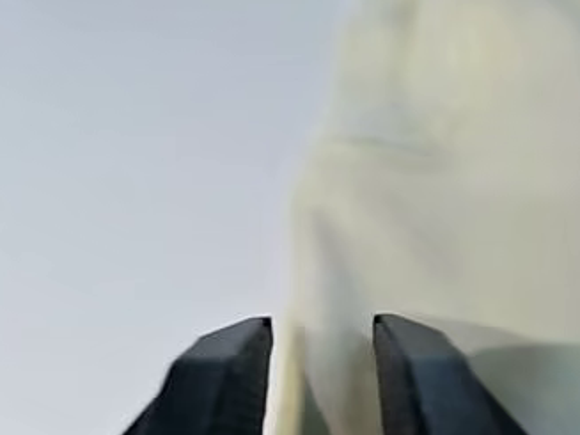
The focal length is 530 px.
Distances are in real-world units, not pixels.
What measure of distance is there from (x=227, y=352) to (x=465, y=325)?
0.051 metres

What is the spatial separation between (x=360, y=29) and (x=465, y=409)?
0.168 metres

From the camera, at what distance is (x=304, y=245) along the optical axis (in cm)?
13.2

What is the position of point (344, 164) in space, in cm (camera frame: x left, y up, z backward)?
(-1.5, 1.4, -14.9)

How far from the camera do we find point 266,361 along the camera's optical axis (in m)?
0.087

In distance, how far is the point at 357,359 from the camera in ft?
0.336

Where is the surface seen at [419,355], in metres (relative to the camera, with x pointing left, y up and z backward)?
(-0.018, -0.019, -0.072)

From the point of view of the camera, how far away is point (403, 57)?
7.18 inches

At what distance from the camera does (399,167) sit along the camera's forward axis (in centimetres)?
14.1

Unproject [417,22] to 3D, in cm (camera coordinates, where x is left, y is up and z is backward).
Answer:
(-4.4, 6.5, -19.5)

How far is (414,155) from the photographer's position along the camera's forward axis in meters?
0.144

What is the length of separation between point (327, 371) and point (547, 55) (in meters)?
0.113

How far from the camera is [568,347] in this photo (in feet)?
0.310

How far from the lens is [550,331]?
3.85 inches

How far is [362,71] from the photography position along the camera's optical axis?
0.185 m

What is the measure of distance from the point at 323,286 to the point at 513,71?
8.8 cm
